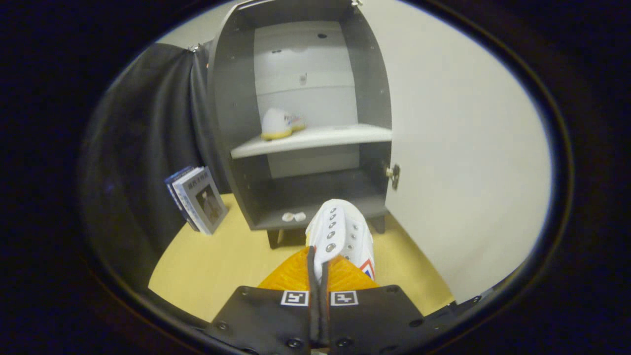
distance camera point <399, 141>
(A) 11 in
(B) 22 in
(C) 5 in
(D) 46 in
(A) 11 in

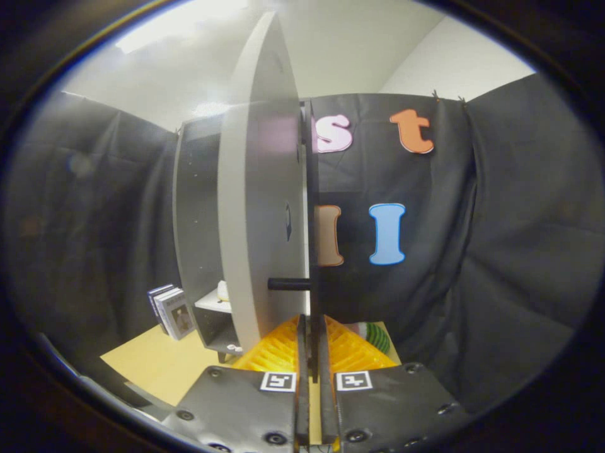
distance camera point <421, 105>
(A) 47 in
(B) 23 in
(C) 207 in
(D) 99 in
(B) 23 in

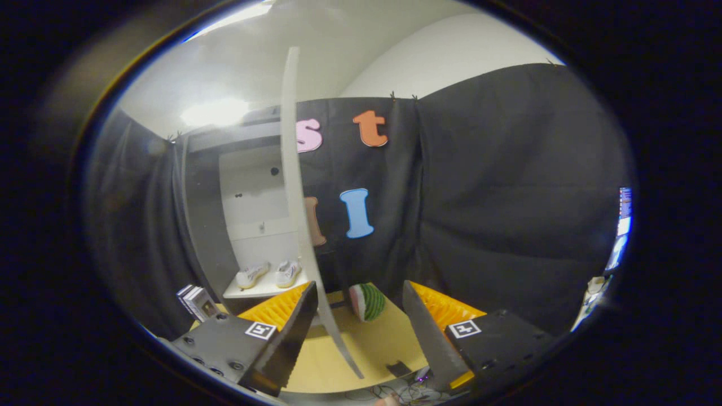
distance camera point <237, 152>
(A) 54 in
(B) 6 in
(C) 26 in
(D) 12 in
(C) 26 in

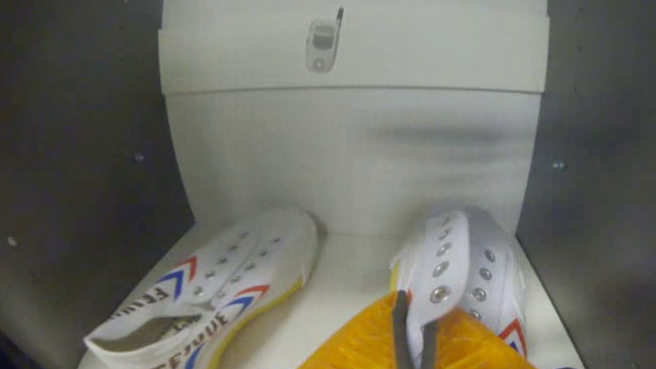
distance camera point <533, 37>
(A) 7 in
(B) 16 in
(A) 7 in

